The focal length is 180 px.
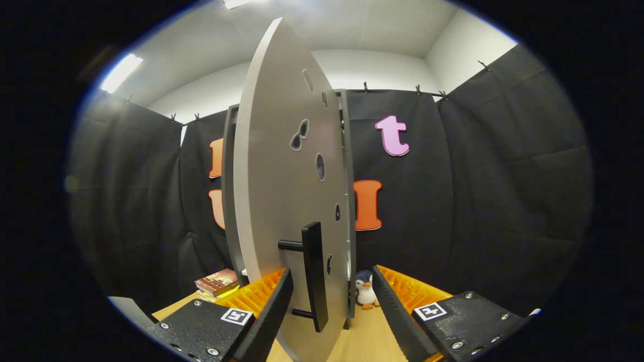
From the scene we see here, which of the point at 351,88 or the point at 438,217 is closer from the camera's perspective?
the point at 438,217

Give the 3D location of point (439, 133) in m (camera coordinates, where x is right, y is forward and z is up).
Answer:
(0.818, 1.055, 0.403)

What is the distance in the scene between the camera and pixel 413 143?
1.076 meters

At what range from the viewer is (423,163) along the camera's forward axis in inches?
41.68

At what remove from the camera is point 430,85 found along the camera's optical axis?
1191 mm

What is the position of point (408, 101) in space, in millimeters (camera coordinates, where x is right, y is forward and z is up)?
(615, 1104, 686)

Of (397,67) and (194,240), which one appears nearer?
(194,240)

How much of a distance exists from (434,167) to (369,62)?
118.1 centimetres

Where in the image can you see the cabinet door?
(281, 209)

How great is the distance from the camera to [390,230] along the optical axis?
1.051 m

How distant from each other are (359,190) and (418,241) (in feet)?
1.872

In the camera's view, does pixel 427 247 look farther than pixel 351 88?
No

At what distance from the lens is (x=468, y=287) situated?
0.720 m

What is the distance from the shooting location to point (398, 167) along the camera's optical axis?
107.7cm

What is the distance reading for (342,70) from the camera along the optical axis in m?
1.238

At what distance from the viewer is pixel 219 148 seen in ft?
3.540

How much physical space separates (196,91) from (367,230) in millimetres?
2102

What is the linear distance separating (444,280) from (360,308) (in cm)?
84.2
